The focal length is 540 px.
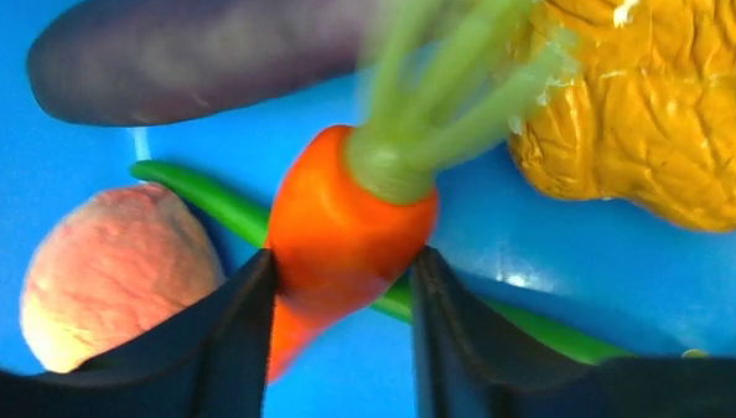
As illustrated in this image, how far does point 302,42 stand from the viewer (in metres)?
0.14

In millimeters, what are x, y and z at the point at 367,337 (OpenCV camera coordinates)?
(0, 48, 203)

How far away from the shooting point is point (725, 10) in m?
0.10

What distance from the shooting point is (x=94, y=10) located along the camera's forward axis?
17.0 centimetres

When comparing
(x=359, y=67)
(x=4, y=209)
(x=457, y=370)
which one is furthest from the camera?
(x=4, y=209)

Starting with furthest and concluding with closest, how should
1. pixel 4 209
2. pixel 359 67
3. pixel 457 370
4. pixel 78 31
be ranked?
pixel 4 209 → pixel 78 31 → pixel 359 67 → pixel 457 370

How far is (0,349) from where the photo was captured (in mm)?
204

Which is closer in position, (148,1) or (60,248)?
(148,1)

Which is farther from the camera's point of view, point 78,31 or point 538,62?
point 78,31

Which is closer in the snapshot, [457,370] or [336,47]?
[457,370]

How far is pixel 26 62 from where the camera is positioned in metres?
0.19

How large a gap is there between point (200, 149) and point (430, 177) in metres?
0.13

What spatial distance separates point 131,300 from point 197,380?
0.393ft

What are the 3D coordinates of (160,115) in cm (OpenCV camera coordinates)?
(-6.9, -3.1, 17.8)

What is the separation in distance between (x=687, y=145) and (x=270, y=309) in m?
0.10

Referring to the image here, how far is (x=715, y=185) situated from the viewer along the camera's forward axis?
11.3 cm

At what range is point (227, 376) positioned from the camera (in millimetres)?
86

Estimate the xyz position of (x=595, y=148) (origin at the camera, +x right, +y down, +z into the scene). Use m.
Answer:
(0.050, -0.013, 0.117)

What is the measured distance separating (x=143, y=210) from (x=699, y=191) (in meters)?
0.17

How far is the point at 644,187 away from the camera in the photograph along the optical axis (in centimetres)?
11.8

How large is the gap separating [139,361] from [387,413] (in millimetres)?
149

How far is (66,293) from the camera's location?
6.85 inches

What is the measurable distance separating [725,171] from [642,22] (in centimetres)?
3.7
